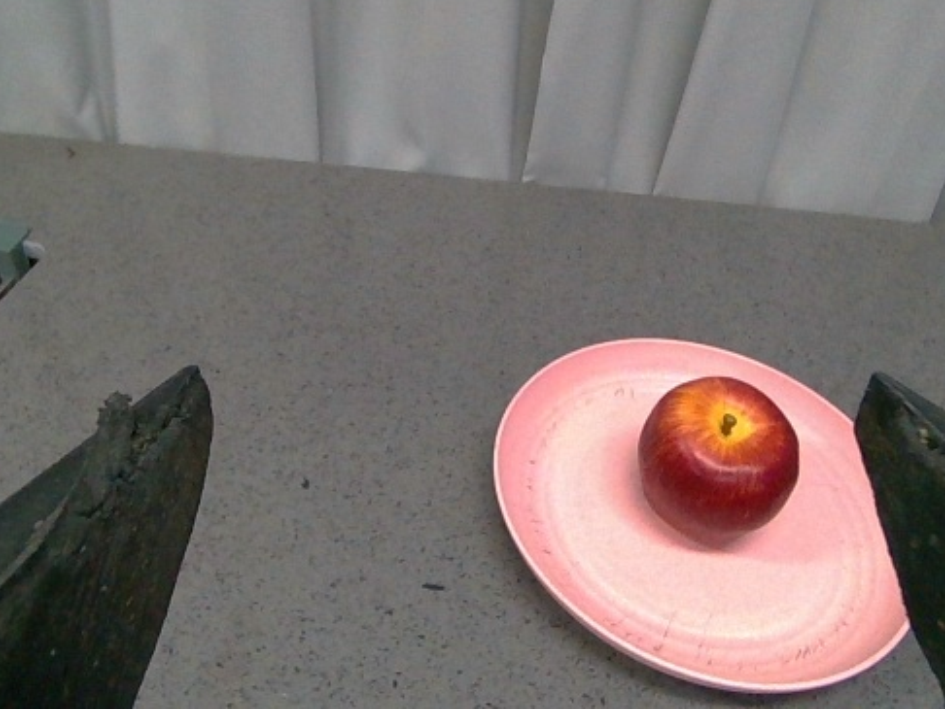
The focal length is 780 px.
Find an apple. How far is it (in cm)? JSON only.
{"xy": [718, 445], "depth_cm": 38.4}
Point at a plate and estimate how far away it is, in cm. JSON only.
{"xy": [788, 610], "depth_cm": 38.2}
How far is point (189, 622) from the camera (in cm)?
36.4
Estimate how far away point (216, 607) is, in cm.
37.1
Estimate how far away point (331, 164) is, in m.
0.78
